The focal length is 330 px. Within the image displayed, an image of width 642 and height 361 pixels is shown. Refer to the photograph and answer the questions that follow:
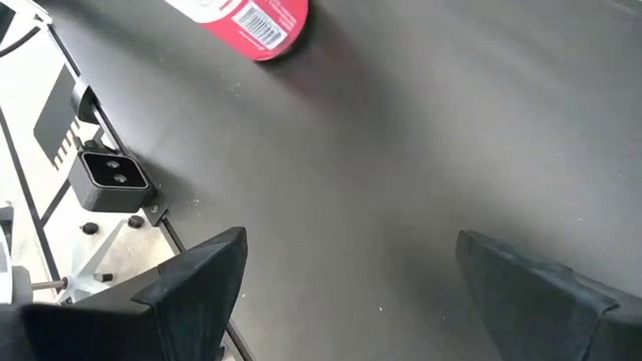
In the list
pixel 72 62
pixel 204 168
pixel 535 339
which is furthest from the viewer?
pixel 72 62

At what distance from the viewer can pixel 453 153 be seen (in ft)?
0.588

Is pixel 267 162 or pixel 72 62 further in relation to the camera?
pixel 72 62

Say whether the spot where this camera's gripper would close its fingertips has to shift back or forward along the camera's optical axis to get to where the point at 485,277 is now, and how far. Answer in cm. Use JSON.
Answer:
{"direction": "back", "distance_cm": 1.9}

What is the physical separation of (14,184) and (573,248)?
3.291 metres

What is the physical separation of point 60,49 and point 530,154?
519mm

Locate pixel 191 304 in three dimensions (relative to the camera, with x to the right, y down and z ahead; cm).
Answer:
(-2.8, 2.6, 7.0)

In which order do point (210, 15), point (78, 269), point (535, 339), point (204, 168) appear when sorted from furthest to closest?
point (78, 269) → point (204, 168) → point (210, 15) → point (535, 339)

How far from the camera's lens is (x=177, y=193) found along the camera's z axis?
10.89 inches

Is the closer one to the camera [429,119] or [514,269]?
[514,269]

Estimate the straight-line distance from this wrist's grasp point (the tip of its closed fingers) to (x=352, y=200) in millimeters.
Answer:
95

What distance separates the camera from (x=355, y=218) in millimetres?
201

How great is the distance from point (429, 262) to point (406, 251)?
1.4 centimetres

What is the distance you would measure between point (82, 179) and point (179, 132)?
82 mm

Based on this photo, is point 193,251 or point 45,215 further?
point 45,215

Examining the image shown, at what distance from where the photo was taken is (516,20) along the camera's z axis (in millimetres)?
172

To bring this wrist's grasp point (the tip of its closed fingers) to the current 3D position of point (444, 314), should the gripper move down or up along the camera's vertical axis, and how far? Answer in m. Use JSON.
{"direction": "down", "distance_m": 0.052}

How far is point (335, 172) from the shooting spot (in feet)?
0.693

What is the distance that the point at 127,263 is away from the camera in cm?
162.5

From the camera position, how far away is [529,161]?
16.3 centimetres

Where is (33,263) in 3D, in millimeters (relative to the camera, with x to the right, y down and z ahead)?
(-1802, 502, 2012)

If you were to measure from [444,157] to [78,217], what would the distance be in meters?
2.366

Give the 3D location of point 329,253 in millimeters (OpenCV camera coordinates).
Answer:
(5, 45, 207)

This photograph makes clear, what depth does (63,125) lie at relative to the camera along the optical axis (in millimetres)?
2176

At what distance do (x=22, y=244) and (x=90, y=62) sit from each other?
8.144ft

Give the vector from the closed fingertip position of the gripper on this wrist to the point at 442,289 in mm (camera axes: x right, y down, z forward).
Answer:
(55, 39, 65)

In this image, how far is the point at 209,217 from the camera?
25.7 centimetres
